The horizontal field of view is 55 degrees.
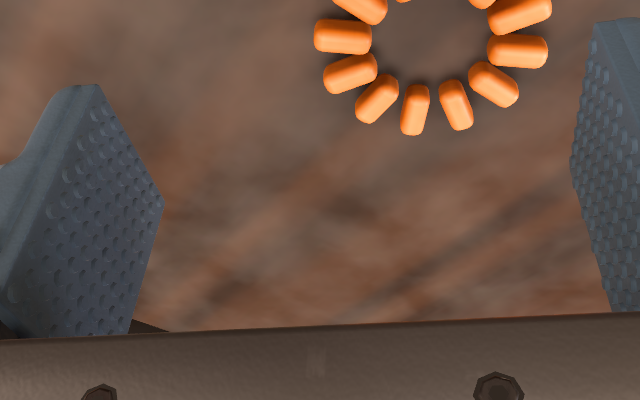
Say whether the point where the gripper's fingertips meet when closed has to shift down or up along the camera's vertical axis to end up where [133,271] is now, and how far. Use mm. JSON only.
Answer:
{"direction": "down", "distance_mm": 31}

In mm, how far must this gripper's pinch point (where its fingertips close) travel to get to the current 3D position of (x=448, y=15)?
77

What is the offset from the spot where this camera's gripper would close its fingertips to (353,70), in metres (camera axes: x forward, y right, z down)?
(0.062, 0.006, -0.025)

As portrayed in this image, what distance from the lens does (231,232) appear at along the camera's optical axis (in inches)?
10.82

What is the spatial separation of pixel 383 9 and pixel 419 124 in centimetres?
4.6

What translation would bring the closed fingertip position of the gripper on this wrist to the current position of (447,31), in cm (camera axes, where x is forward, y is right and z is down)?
(6.0, 3.5, -3.7)

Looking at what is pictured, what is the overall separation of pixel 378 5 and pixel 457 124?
53 mm

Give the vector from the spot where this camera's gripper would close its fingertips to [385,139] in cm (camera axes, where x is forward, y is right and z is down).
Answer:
(9.6, 1.9, -0.7)

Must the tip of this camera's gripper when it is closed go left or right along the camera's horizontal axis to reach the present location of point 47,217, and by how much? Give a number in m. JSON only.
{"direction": "left", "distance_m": 0.052}

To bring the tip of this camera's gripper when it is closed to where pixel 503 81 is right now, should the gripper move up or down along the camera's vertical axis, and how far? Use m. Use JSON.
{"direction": "up", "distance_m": 0.022}

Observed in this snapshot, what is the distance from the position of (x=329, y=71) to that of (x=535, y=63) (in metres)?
0.063

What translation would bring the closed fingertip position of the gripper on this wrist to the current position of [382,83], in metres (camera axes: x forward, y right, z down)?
(0.068, 0.015, -0.022)

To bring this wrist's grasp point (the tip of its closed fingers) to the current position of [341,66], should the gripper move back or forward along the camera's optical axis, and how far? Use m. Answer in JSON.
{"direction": "forward", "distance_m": 0.065}

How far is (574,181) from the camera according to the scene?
12.9 cm

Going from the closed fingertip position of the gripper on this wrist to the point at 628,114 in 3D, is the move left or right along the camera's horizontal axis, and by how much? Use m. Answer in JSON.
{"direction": "right", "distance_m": 0.042}

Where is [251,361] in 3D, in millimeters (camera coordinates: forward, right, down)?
(68, -8, 18)

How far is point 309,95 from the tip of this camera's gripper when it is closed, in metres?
0.085

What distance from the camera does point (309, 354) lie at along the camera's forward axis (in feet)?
0.220

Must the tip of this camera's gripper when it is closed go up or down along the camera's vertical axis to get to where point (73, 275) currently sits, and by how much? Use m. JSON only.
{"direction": "down", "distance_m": 0.029}

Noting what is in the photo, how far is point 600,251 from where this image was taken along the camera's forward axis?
0.114 metres
